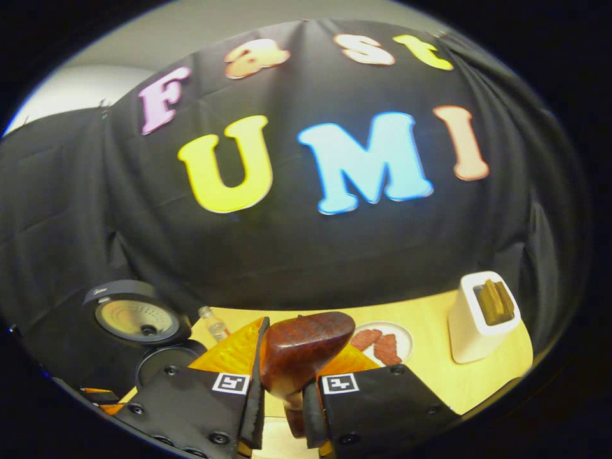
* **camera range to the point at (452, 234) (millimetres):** 564
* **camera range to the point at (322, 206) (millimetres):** 596
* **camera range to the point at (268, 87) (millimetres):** 506
